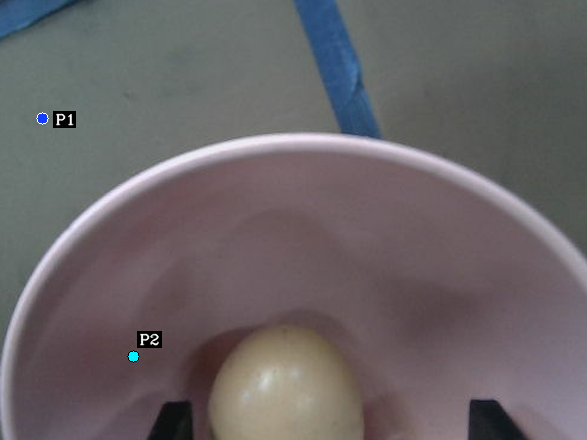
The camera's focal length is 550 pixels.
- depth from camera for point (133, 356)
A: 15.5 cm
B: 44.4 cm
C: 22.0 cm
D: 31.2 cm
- A
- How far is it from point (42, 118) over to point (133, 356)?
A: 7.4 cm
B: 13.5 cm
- A
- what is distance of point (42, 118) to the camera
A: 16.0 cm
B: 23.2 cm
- A
